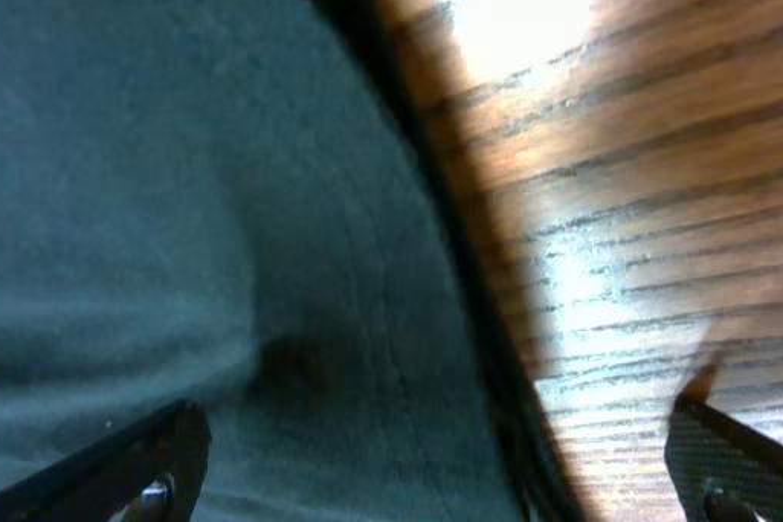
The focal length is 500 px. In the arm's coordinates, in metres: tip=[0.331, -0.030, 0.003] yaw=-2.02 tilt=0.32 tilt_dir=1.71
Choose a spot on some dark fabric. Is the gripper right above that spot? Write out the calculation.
Dark fabric: pixel (203, 255)
Where the gripper would land: (450, 387)
Error right in the image ≈ -0.052 m
Error up in the image ≈ 0.024 m
Image right, in the arm's axes = (cos(yaw), sin(yaw)) = (cos(-2.02), sin(-2.02)) = (-0.434, -0.901)
Image up, in the arm's axes = (-sin(yaw), cos(yaw)) = (0.901, -0.434)
Move = error right × image right + error up × image up = -0.052 × (-0.434, -0.901) + 0.024 × (0.901, -0.434) = (0.044, 0.036) m
New position = tip + move = (0.331, -0.030) + (0.044, 0.036) = (0.375, 0.006) m
Length of the move = √(0.044² + 0.036²) = 0.057 m
Lined up (within 0.02 m)? 0.057 ≥ 0.02, so no
